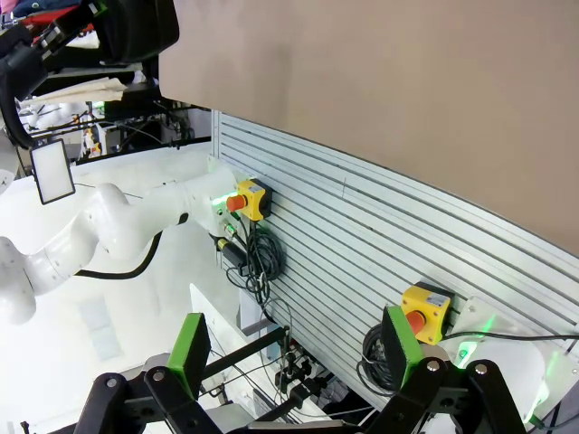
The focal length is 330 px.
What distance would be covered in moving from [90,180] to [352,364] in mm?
962

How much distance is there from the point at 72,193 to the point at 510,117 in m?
1.102

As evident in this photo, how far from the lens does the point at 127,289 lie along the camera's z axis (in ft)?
5.689

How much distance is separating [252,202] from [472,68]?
1.942 feet

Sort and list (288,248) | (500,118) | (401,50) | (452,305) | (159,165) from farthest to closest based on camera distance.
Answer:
(159,165) > (288,248) > (452,305) > (401,50) > (500,118)

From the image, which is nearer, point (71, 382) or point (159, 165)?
point (159, 165)

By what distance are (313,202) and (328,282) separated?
0.184 m

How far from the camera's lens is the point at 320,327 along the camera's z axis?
0.798m

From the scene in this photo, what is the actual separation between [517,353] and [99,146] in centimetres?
352.7

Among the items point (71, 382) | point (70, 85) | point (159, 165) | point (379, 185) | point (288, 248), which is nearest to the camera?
point (379, 185)

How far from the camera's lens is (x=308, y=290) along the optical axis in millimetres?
800

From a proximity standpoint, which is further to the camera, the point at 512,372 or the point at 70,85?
the point at 70,85

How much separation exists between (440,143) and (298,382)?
748 millimetres

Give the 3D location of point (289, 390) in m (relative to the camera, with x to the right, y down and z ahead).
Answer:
(-0.002, 0.459, 0.826)

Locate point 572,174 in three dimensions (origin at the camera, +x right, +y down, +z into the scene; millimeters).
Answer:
(251, -43, 211)

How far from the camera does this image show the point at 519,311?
0.396 metres

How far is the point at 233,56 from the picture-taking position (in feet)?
1.772

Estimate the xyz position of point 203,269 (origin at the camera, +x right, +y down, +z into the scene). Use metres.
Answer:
(-0.543, 0.291, 2.000)

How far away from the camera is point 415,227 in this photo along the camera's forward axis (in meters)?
0.519

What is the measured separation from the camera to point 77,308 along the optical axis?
155.9cm

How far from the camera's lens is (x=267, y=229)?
2.831ft

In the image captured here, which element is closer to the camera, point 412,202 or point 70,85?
point 412,202

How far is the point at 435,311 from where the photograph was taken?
461 millimetres
